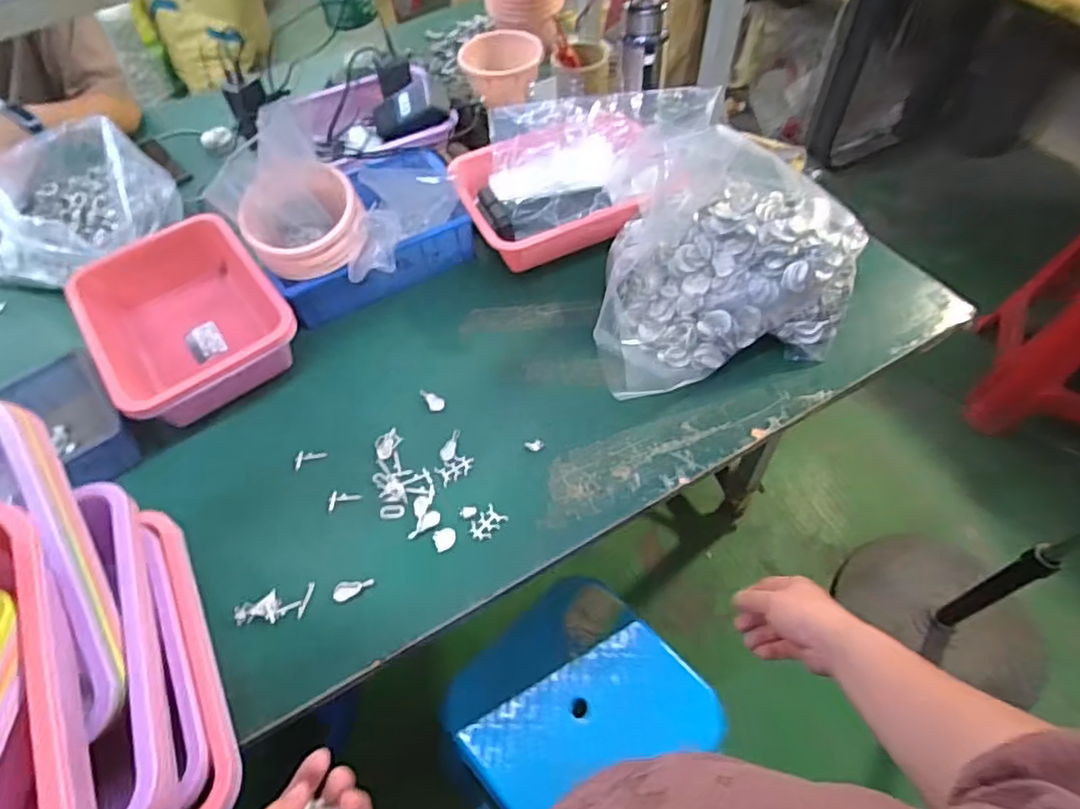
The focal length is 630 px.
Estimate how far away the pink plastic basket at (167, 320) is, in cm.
84.9
